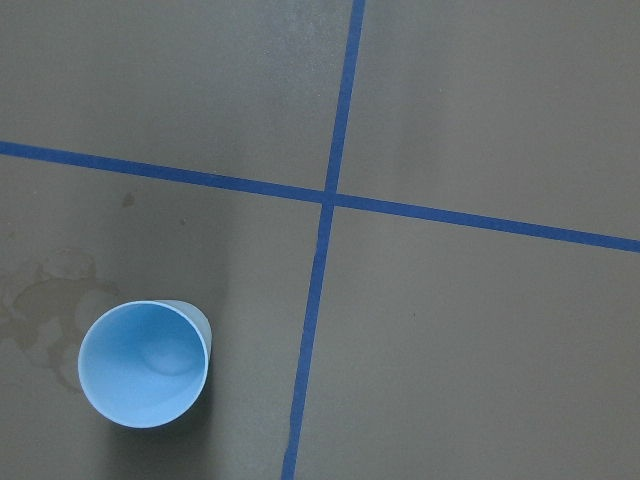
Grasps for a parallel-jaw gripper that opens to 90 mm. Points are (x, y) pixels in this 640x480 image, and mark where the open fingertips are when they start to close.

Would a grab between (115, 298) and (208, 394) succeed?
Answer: Yes

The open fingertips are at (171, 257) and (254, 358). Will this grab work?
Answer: No

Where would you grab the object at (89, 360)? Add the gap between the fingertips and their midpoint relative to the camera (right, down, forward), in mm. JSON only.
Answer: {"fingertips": [[110, 304], [201, 400]], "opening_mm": 90, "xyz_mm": [-111, 78, 313]}

